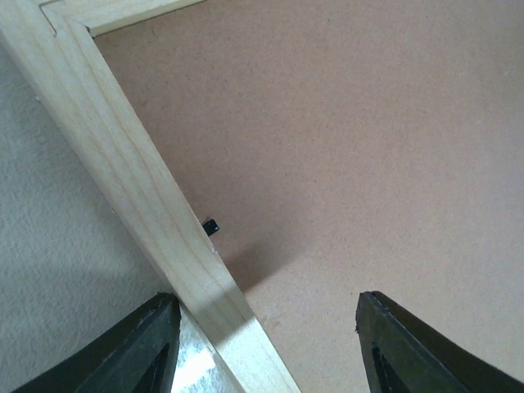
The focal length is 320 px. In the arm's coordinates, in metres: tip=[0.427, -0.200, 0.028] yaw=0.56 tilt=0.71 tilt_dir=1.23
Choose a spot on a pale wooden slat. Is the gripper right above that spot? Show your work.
Pale wooden slat: at (59, 57)
Going straight down, the gripper lands at: (250, 301)
Offset right in the image ≈ -0.051 m
Offset up in the image ≈ 0.069 m
Image right, in the arm's axes = (cos(yaw), sin(yaw)) = (cos(0.56), sin(0.56)) = (0.847, 0.531)
Image up, in the arm's axes = (-sin(yaw), cos(yaw)) = (-0.531, 0.847)
Move = offset right × image right + offset up × image up = -0.051 × (0.847, 0.531) + 0.069 × (-0.531, 0.847) = (-0.080, 0.031) m
Target = tip + move = (0.427, -0.200) + (-0.080, 0.031) = (0.347, -0.169) m
Length of the move = √((-0.080)² + 0.031²) = 0.086 m
Lined up (within 0.02 m)? 0.086 ≥ 0.02, so no
